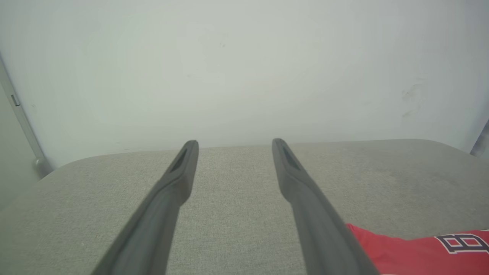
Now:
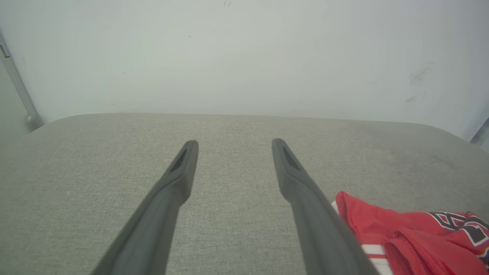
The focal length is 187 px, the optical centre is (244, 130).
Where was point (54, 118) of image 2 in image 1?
[63, 163]
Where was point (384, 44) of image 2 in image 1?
[372, 66]
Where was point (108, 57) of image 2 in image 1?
[114, 100]
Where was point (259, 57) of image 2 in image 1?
[255, 89]
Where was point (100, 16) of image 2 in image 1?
[106, 64]
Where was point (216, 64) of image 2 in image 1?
[216, 98]
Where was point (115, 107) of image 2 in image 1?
[121, 145]
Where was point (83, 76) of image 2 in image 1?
[89, 119]
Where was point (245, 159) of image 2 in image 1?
[250, 195]
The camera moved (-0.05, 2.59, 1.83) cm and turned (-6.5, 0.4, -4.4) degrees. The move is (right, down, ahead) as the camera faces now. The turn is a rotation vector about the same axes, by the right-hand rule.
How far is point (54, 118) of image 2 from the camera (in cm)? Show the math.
Match in image 1: (63, 163)
Lens distortion: too large to triangulate
Depth ≈ 65.2 cm
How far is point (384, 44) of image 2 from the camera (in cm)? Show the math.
Match in image 1: (372, 66)
Lens distortion: small
Corrected for the turn = (372, 66) rotated by (6.5, -0.4, 4.4) degrees = (381, 52)
Parallax in y = 52 − 44 = 8 px, too small to triangulate
Depth ≈ 61.1 cm
